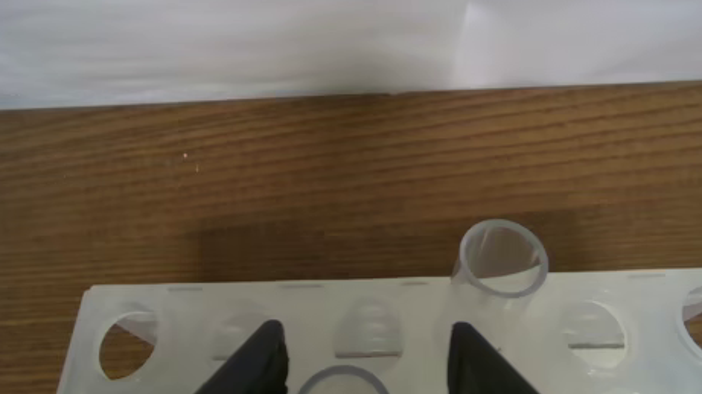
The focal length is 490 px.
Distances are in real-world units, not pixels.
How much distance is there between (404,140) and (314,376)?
16.6cm

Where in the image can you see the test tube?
(504, 260)

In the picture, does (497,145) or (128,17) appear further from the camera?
(497,145)

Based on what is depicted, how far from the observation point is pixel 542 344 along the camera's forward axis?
124mm

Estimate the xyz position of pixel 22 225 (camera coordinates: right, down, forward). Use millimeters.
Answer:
(-167, 15, 255)

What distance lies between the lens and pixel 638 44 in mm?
254

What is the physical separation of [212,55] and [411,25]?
0.11 metres

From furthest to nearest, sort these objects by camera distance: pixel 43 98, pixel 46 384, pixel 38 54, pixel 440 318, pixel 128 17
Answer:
pixel 43 98 → pixel 38 54 → pixel 128 17 → pixel 46 384 → pixel 440 318

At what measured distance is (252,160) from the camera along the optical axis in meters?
0.27

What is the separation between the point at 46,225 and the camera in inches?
9.99

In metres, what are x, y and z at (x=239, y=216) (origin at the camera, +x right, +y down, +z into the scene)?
(-0.056, 0.010, 0.250)

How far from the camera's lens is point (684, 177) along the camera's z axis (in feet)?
0.81

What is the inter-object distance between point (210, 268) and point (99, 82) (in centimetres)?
13.0

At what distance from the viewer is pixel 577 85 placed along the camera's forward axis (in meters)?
0.28

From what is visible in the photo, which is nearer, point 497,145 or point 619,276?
point 619,276

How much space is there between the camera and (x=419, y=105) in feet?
0.91

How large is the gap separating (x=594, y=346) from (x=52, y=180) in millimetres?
268

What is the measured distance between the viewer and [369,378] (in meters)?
0.12

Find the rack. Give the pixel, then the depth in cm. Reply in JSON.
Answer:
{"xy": [191, 314], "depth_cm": 13.3}
